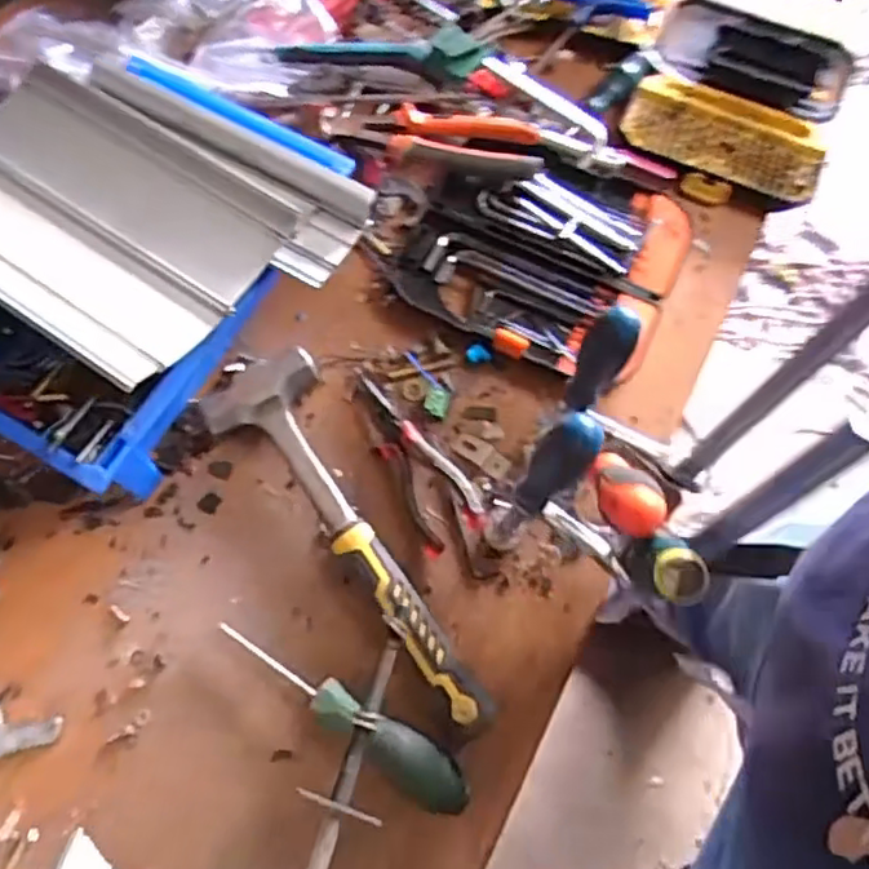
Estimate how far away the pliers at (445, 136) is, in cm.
70.7
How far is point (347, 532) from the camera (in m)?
0.535
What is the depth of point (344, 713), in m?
0.496
